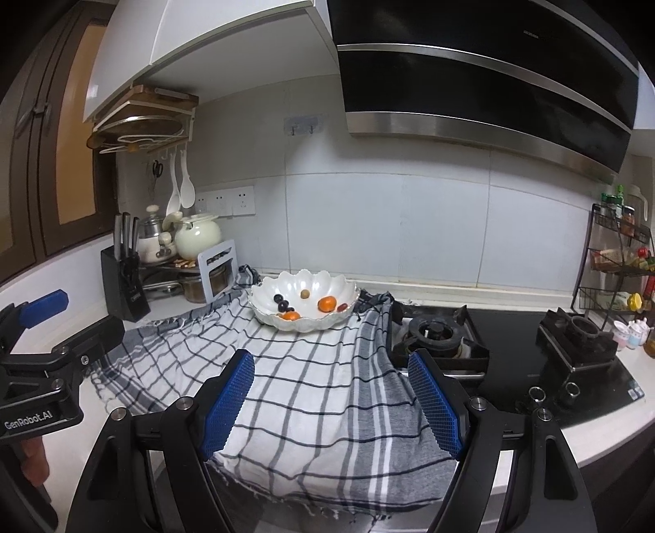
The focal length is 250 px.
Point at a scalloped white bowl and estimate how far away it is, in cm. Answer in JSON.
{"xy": [321, 285], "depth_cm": 74.9}
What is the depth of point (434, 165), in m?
0.591
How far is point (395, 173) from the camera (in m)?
0.625
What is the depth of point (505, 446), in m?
0.058
